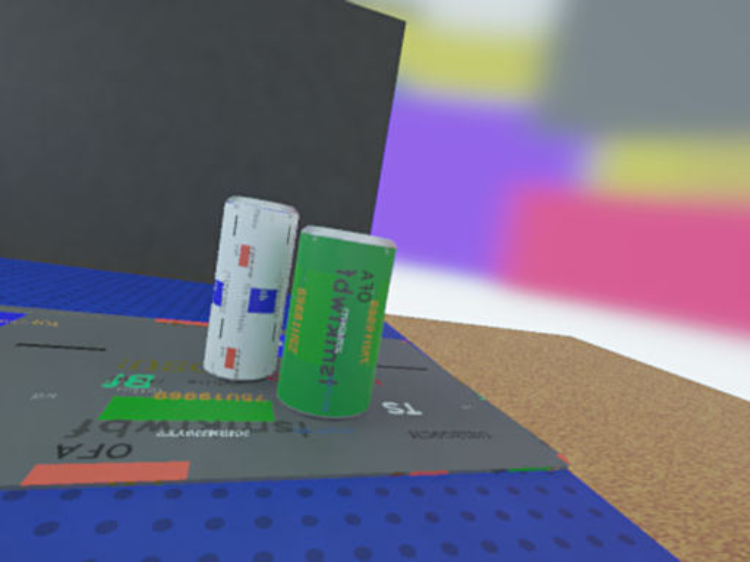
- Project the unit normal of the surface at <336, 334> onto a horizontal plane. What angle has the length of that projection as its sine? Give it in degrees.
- ~90 degrees
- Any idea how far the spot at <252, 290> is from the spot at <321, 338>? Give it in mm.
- ~70 millimeters
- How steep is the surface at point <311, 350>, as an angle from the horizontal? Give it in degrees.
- ~90 degrees
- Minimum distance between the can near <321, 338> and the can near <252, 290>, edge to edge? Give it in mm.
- ~17 millimeters
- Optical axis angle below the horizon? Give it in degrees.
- ~5 degrees
